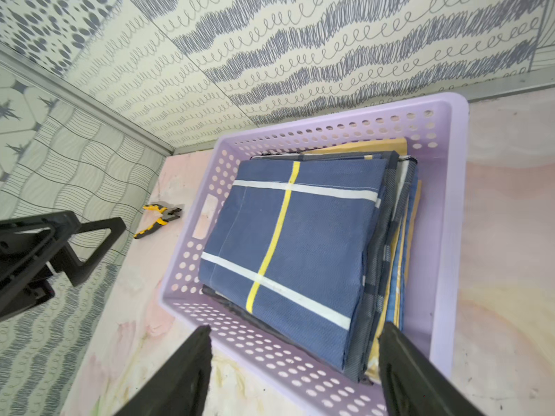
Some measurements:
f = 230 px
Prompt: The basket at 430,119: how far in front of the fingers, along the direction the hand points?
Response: Something like 6.7 inches.

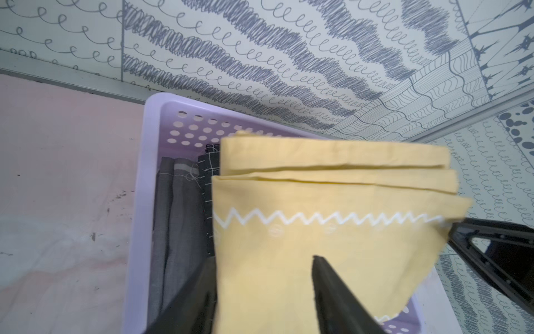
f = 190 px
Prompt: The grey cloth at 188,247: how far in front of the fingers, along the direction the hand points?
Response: Something like 2.3 inches.

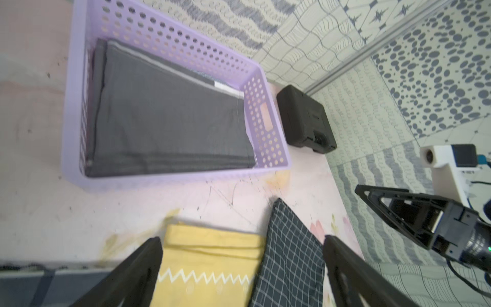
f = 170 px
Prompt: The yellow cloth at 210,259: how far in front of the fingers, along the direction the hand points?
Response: Something like 3.6 inches.

